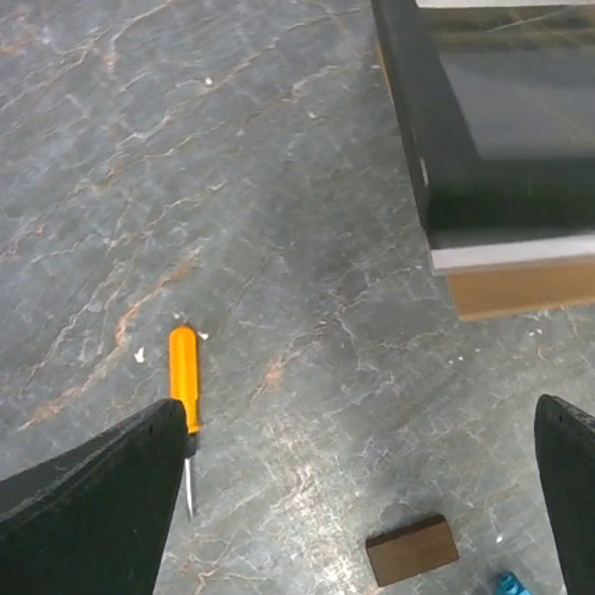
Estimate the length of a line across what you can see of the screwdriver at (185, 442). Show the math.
Actual size ≈ 13.5 cm
Endpoints: (182, 325), (188, 516)
Apparent size = sqrt((188 - 182)^2 + (516 - 325)^2) = 191 px
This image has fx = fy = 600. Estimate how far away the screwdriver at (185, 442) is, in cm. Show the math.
Depth = focal length * actual size / apparent size = 600 * 13.5 / 191 = 42.4 cm
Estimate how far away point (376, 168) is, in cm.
43.8
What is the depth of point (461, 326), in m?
0.435
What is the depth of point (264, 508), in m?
0.427
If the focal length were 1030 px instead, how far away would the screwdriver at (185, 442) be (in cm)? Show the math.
Depth = focal length * actual size / apparent size = 1030 * 13.5 / 191 = 72.8 cm
